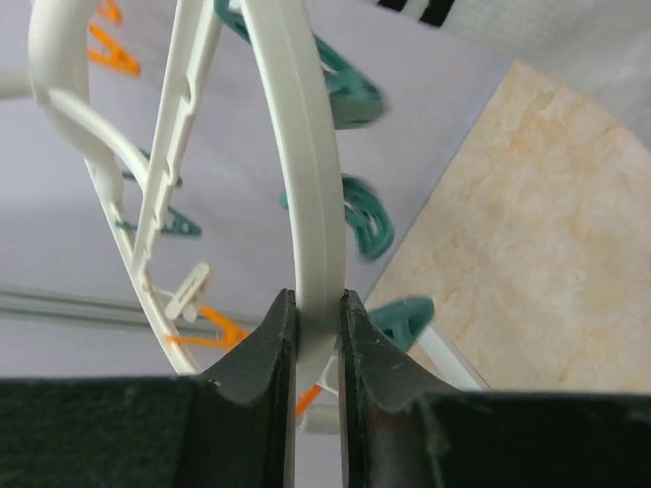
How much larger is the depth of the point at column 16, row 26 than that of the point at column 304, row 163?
30.4 centimeters
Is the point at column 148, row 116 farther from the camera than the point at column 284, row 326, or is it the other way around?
The point at column 148, row 116
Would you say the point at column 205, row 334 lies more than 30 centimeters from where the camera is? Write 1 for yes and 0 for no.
1
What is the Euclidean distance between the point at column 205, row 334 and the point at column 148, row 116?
33.7 centimeters
